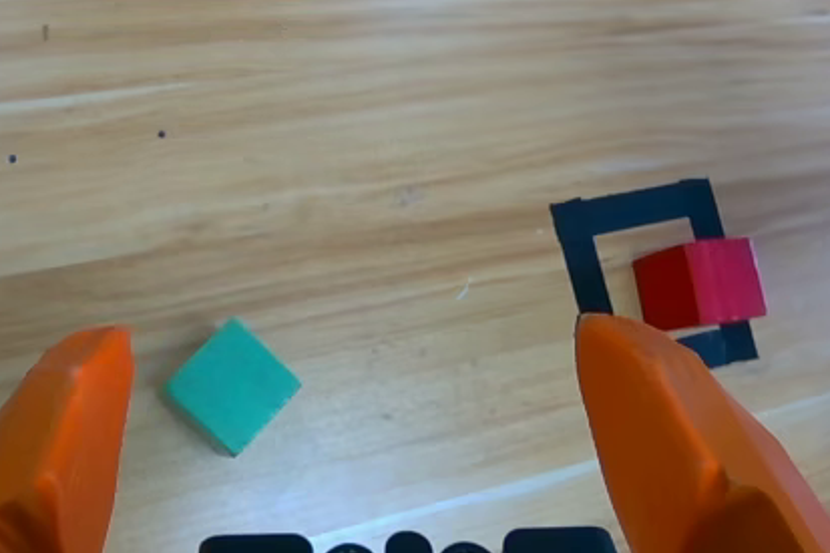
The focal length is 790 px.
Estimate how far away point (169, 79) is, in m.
0.372
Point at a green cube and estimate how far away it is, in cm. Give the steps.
Position in the image: (234, 387)
Edge pixels: (195, 425), (268, 347)
Span in the image = √((268 - 195)² + (425 - 347)²) = 107 px
True span ≈ 4.2 cm
Distance = focal length × true span / span in the image = 790 × 4.2 / 107 = 31.0 cm
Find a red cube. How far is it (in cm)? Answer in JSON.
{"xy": [698, 284], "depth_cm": 37.7}
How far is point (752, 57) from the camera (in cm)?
45.7
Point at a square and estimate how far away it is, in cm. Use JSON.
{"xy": [587, 254], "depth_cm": 40.9}
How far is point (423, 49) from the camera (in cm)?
40.7
